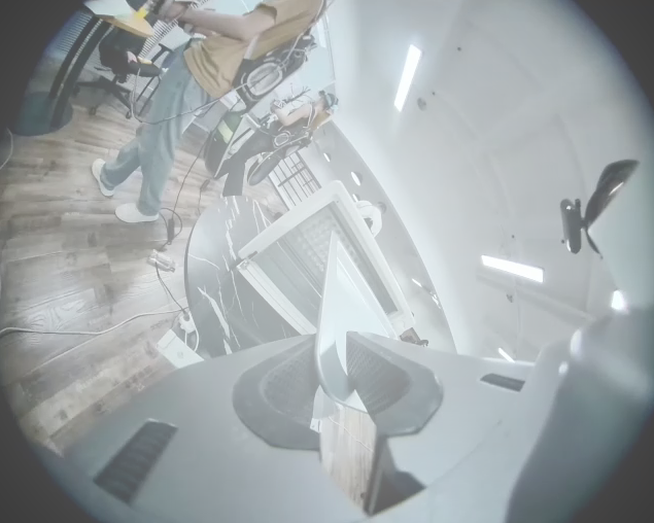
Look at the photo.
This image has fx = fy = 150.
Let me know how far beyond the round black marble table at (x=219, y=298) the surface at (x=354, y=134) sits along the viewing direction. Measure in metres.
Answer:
2.75m.
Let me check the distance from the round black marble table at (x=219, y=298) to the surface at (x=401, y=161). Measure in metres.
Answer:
3.96m.
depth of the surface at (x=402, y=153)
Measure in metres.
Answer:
2.85m.
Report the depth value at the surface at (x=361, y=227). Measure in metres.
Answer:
0.28m.
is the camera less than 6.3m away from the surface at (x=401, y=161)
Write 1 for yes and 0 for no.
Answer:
1
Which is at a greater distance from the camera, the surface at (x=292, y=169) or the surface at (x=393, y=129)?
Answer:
The surface at (x=292, y=169).
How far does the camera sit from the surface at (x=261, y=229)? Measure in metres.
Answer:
0.50m.
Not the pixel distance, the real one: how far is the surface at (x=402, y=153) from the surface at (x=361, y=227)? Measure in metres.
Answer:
3.82m.
